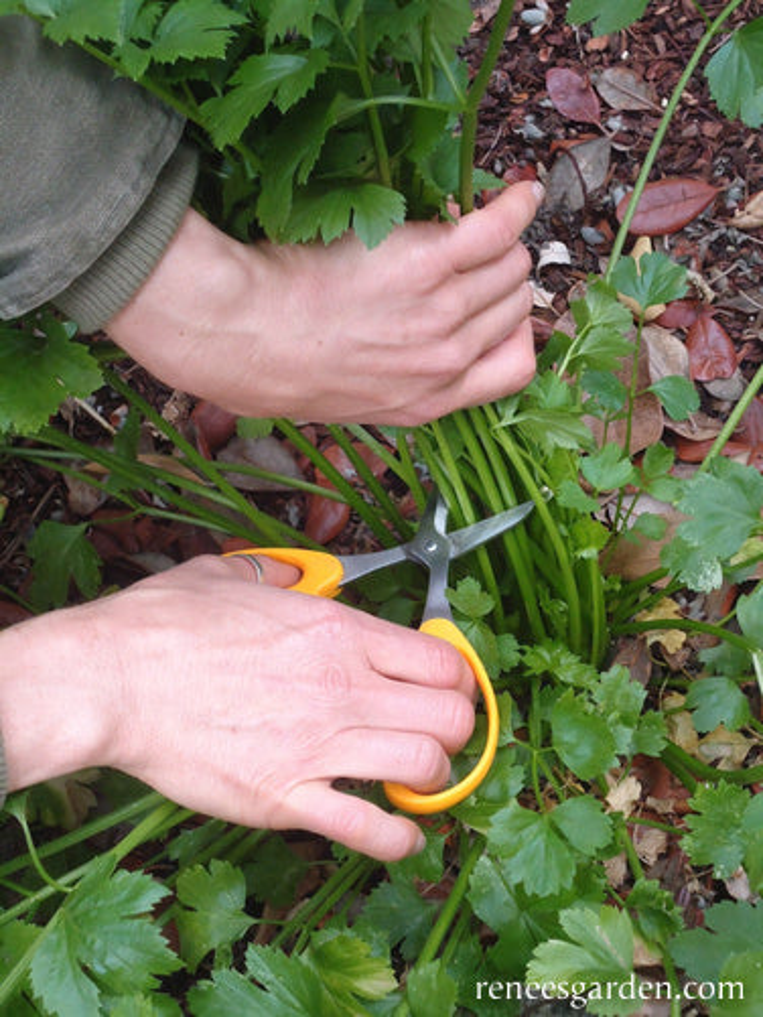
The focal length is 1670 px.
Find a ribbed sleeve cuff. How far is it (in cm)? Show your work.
Location: (132, 248)
Edges: (78, 323), (195, 153)
Apparent span = sqrt((195 - 78)**2 + (323 - 153)**2) = 206 px
Real span ~ 8.6 cm
Depth = focal length * real span / apparent span = 1670 * 8.6 / 206 = 69.7 cm
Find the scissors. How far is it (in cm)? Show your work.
Location: (433, 620)
Edges: (429, 498), (461, 798)
Apparent span = sqrt((461 - 429)**2 + (798 - 498)**2) = 302 px
Real span ~ 14.3 cm
Depth = focal length * real span / apparent span = 1670 * 14.3 / 302 = 79.1 cm
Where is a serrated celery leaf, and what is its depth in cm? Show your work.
Location: (102, 942)
Edges: (49, 1009), (151, 879)
Apparent span = sqrt((151 - 49)**2 + (1009 - 879)**2) = 165 px
Real span ~ 6.6 cm
Depth = focal length * real span / apparent span = 1670 * 6.6 / 165 = 66.8 cm
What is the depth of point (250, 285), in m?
0.704
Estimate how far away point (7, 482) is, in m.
1.036
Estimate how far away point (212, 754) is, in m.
0.685
